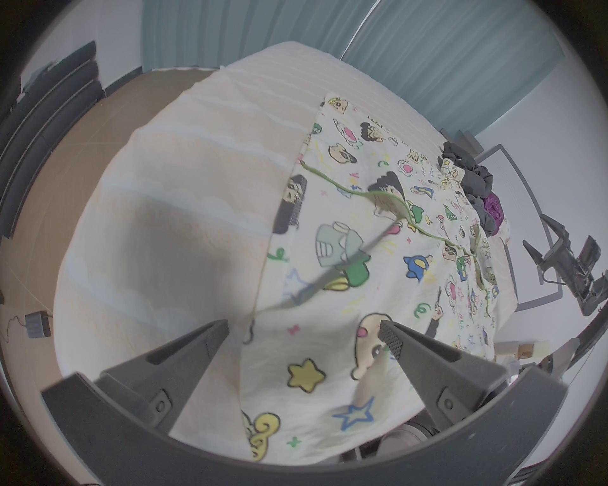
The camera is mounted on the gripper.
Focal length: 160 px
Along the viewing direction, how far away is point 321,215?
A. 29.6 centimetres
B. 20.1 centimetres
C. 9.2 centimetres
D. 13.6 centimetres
D
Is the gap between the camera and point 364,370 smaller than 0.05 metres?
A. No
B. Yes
A
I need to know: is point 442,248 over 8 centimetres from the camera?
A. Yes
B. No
A
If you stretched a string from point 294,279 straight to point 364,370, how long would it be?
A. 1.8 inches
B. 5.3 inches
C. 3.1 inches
C
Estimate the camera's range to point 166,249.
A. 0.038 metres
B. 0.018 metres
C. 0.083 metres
C
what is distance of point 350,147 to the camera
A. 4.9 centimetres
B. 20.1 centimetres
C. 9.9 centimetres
B
